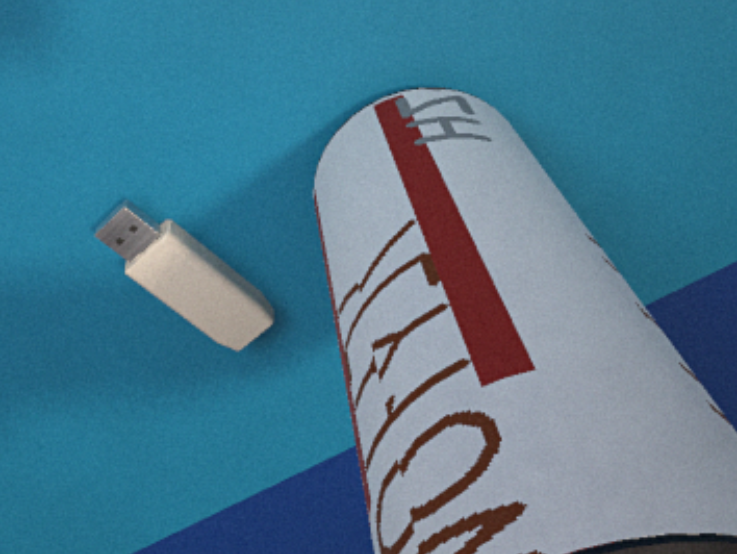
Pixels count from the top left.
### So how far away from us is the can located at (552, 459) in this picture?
The depth is 9.7 centimeters.

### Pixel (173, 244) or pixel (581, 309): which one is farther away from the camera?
Pixel (173, 244).

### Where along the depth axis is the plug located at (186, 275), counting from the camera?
The depth is 20.3 centimeters.

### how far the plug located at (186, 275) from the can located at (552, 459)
Roughly 12.8 centimeters.

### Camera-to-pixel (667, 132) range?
The camera is 21.1 centimeters from pixel (667, 132).

